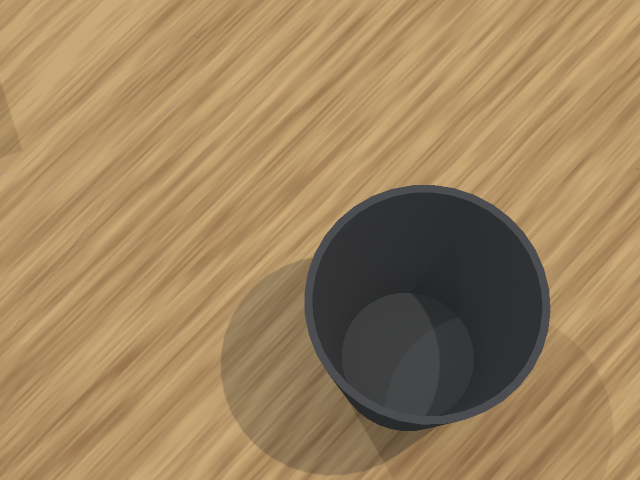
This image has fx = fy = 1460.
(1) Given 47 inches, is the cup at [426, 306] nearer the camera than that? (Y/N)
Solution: Y
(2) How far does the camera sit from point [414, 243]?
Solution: approx. 23.4 inches
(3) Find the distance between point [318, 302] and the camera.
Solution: approx. 21.9 inches
